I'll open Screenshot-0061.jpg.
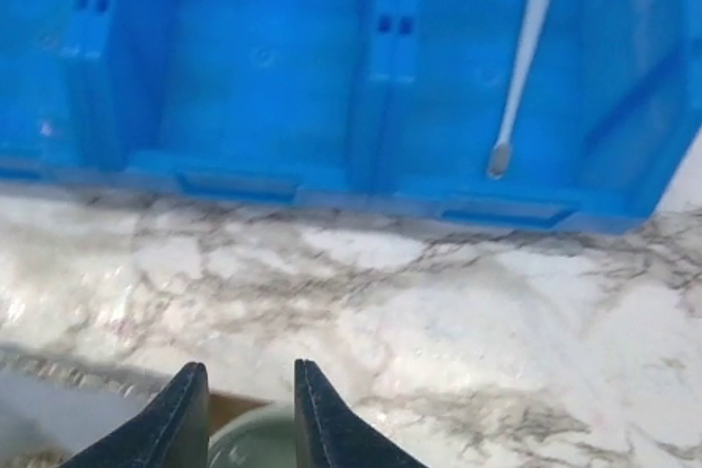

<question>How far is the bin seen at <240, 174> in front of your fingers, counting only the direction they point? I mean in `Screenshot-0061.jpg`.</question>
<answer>20 cm.</answer>
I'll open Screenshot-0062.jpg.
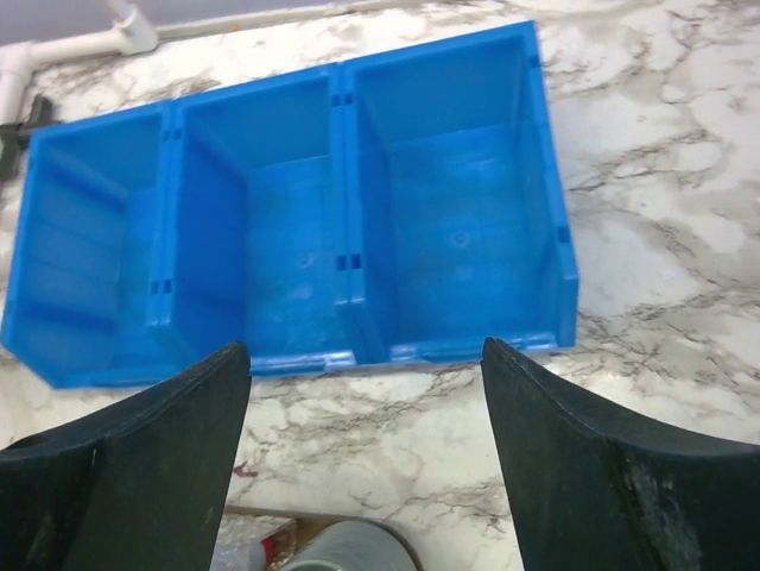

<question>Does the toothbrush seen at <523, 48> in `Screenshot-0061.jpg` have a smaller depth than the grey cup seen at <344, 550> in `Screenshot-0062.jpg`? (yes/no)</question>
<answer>No.</answer>
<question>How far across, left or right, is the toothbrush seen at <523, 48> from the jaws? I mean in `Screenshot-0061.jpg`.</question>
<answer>17 cm to the right.</answer>
